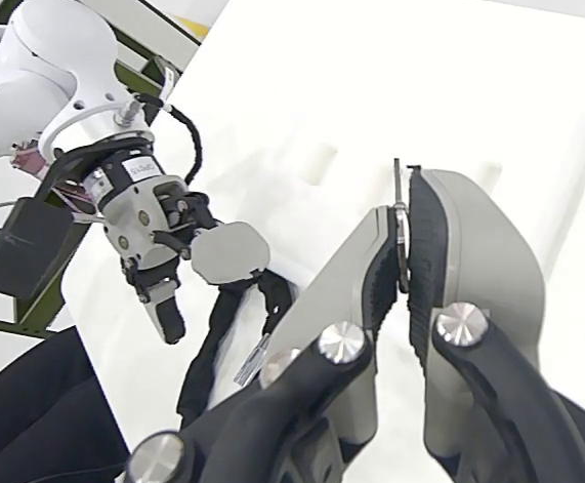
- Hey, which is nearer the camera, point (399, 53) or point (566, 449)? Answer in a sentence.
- I'd say point (566, 449).
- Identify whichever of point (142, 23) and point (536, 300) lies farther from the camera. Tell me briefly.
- Probably point (142, 23).
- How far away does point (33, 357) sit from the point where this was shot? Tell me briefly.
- Close to 98.3 centimeters.
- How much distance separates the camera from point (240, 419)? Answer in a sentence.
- It's 7.9 centimeters away.
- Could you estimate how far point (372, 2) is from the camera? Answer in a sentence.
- It's about 52.4 centimeters away.
